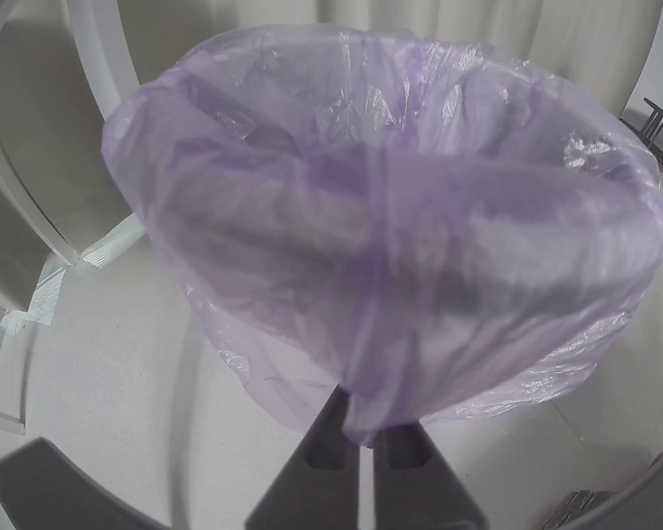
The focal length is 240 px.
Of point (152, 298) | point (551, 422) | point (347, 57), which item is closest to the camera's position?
point (347, 57)

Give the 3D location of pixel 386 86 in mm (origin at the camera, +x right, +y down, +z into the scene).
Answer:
(41, -144, 157)

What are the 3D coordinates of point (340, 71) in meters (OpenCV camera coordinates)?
(0.003, -0.146, 0.147)

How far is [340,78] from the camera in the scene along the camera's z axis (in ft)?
0.489

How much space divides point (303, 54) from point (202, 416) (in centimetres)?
33.7

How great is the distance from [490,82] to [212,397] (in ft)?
1.259

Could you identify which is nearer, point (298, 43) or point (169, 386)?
point (298, 43)

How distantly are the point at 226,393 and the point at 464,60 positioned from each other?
0.376 metres

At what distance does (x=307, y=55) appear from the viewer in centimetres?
13.4

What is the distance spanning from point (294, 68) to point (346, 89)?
1.68 inches

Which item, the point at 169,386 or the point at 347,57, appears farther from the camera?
the point at 169,386

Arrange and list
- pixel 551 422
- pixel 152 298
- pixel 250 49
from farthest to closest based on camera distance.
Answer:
1. pixel 152 298
2. pixel 551 422
3. pixel 250 49

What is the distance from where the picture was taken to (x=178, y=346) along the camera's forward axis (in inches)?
10.03

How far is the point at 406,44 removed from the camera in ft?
0.454

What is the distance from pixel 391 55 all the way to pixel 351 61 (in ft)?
0.112

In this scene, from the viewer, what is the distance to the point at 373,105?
0.530ft

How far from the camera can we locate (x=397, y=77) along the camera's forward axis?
0.155 m

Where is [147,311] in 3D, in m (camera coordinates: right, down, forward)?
(-0.254, 0.065, 0.283)

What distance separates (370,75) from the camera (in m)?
0.154

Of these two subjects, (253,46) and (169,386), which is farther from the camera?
(169,386)

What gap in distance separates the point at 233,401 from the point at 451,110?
1.125ft

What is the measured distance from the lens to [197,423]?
0.679ft

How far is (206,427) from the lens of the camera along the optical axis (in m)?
0.205
